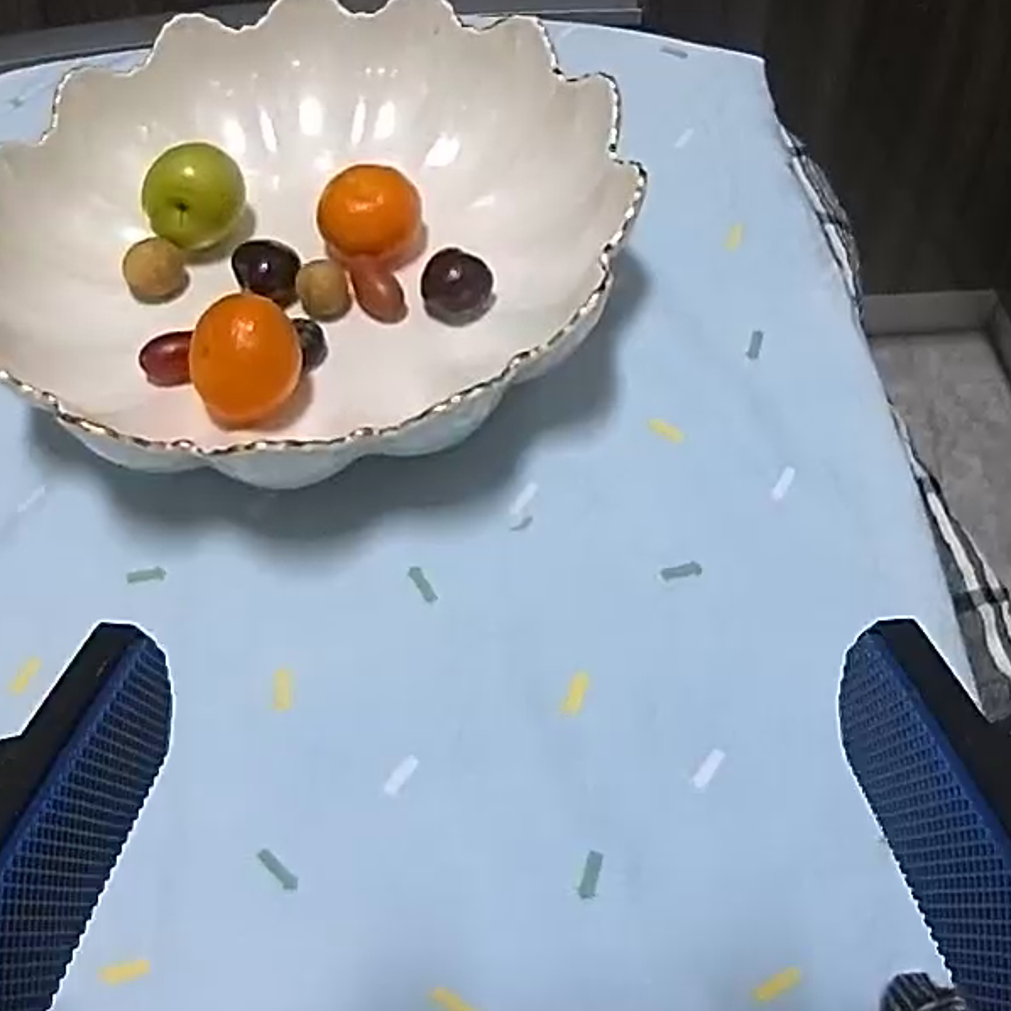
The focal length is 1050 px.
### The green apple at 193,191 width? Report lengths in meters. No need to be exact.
0.05 meters

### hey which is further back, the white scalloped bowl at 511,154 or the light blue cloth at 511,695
the white scalloped bowl

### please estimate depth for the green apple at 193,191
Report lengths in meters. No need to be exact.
0.44 meters

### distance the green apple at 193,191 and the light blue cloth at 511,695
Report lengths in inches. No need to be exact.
10 inches

